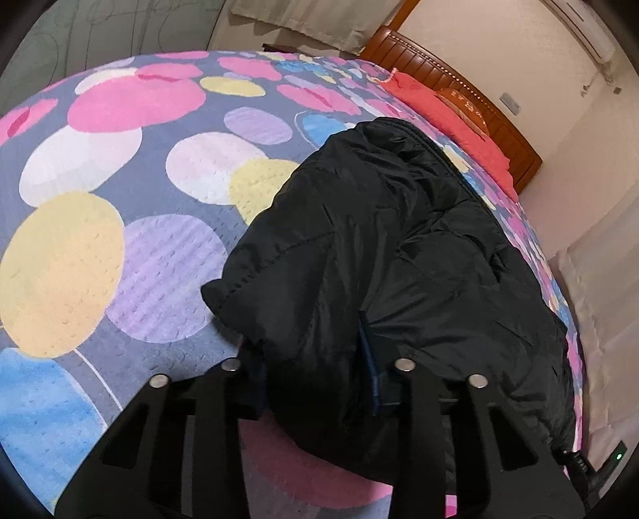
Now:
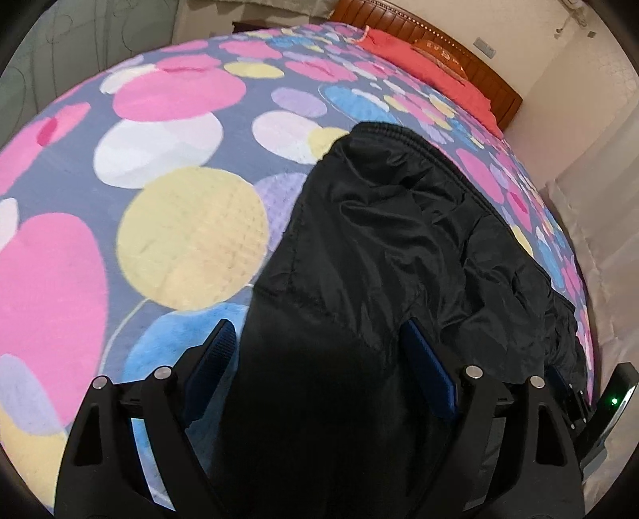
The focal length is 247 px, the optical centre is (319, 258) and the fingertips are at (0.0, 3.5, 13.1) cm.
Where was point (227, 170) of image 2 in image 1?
[110, 201]
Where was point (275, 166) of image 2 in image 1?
[165, 203]
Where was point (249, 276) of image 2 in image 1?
[78, 340]
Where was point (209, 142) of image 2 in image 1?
[114, 163]
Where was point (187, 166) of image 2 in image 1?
[78, 190]
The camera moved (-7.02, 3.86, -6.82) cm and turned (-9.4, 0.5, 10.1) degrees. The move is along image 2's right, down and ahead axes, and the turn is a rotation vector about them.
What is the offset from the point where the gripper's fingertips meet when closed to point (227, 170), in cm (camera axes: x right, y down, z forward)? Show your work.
Same point in image 1: (110, 201)
Lens distortion: too large to triangulate
Estimated depth ≈ 17.4 cm
Right of the camera ≈ -7.2 cm
Down from the camera ≈ -6.9 cm
From the fingertips = (right, down, depth) - fingertips = (-7.2, -6.9, 17.4) - (0.0, 3.5, 13.1) = (-7.2, -10.4, 4.3) cm
Between the fingers? no
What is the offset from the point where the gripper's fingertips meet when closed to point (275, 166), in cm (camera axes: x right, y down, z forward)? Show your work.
Same point in image 1: (165, 203)
Lens distortion: too large to triangulate
Estimated depth ≈ 19.5 cm
Right of the camera ≈ -3.7 cm
Down from the camera ≈ -7.7 cm
From the fingertips = (right, down, depth) - fingertips = (-3.7, -7.7, 19.5) - (0.0, 3.5, 13.1) = (-3.7, -11.2, 6.4) cm
Between the fingers? no
